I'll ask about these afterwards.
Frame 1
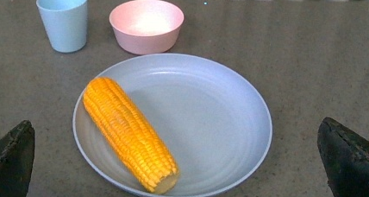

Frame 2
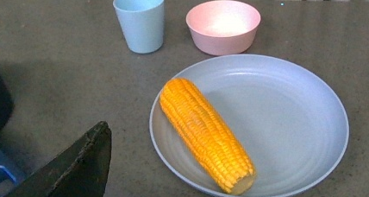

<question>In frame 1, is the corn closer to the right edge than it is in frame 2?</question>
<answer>no</answer>
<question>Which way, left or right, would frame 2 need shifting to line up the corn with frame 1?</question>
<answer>left</answer>
